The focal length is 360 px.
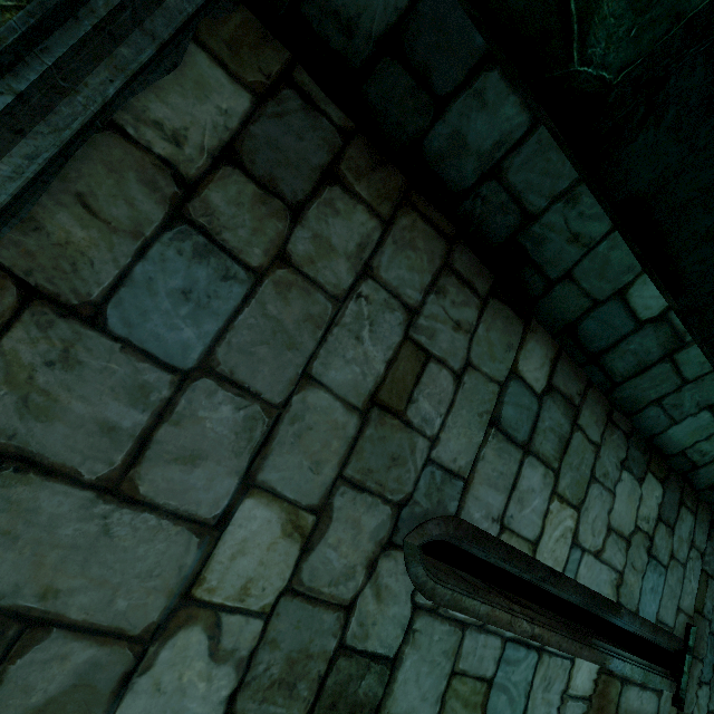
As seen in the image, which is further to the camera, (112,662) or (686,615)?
(686,615)

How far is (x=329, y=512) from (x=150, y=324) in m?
0.94

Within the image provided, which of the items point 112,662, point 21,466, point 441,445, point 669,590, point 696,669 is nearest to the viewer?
point 21,466

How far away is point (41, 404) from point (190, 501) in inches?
19.8

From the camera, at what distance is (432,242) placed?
5.52 feet

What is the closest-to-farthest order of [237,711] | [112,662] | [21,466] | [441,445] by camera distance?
[21,466]
[112,662]
[237,711]
[441,445]

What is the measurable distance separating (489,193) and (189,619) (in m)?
2.04

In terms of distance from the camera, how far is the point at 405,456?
1.58m

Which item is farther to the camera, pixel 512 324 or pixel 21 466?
pixel 512 324

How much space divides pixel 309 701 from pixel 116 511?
1021 mm

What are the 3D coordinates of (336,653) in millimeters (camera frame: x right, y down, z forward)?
(-81, 1159, 1397)

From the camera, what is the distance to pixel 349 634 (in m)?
1.43

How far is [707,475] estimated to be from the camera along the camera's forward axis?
291cm

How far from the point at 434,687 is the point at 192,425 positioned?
1.62m

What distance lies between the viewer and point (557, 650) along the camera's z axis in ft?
6.76

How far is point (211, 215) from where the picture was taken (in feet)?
3.97

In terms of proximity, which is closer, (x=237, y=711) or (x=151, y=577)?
(x=151, y=577)

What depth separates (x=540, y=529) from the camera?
201cm

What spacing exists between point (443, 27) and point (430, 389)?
1.42 metres

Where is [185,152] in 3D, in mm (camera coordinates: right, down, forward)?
(-569, -680, 1186)

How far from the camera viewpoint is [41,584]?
3.21ft

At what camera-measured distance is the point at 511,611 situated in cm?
191

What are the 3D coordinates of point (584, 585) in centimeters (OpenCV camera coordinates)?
(139, 140, 219)
